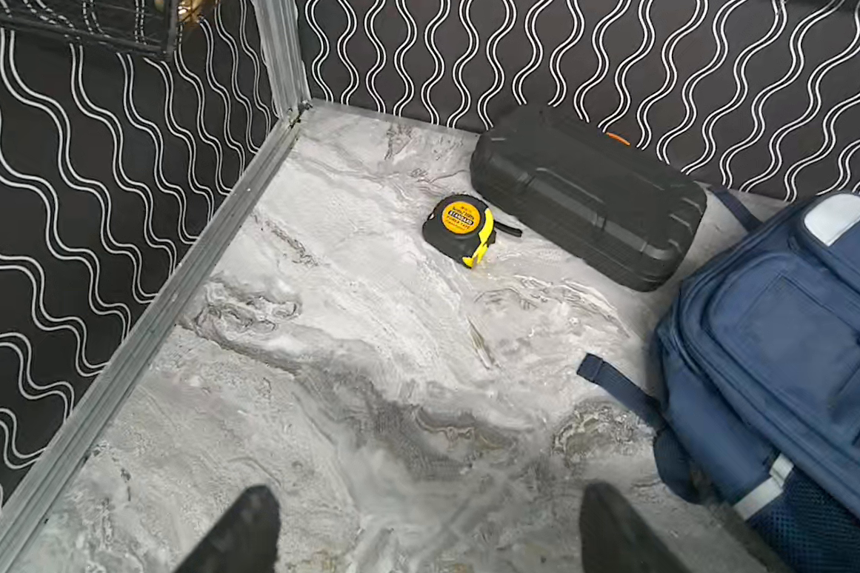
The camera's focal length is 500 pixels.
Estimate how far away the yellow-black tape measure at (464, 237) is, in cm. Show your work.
True span ≈ 7.1 cm
Edge pixels: (450, 256), (488, 207)
Apparent span = √((488 − 450)² + (256 − 207)²) = 62 px
Depth = focal length × true span ÷ apparent span = 500 × 7.1 ÷ 62 = 57.3 cm
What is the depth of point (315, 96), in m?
0.76
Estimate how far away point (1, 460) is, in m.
0.38
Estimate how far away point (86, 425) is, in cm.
43.0
